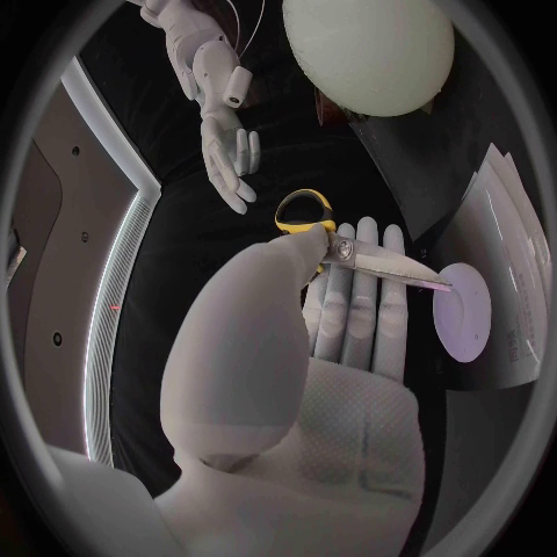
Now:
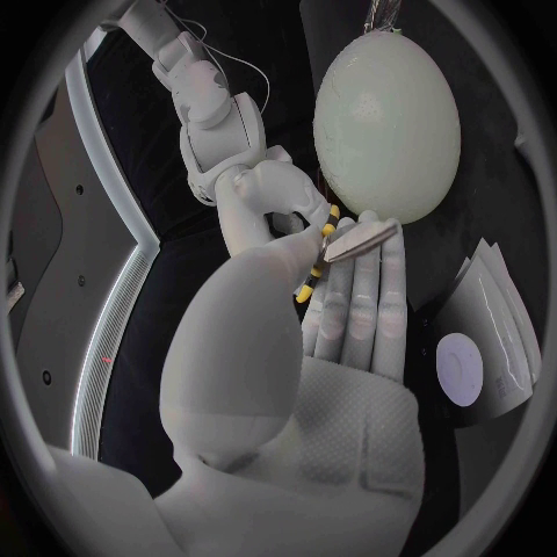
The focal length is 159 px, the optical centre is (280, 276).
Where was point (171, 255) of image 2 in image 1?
[173, 197]
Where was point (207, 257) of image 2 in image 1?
[207, 193]
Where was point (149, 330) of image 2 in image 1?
[154, 272]
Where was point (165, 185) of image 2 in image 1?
[162, 128]
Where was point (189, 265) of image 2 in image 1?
[191, 203]
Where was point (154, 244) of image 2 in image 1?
[155, 189]
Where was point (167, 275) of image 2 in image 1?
[170, 217]
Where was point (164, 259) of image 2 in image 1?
[166, 201]
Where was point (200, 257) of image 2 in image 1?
[201, 194]
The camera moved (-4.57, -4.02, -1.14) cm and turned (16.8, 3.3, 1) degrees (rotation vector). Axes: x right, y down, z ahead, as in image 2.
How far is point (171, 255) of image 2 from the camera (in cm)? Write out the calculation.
Same point in image 1: (173, 197)
Lens distortion: too large to triangulate
Estimated depth ≈ 119.1 cm
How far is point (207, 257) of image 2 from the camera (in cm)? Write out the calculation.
Same point in image 1: (207, 193)
Lens distortion: too large to triangulate
Estimated depth ≈ 101.2 cm
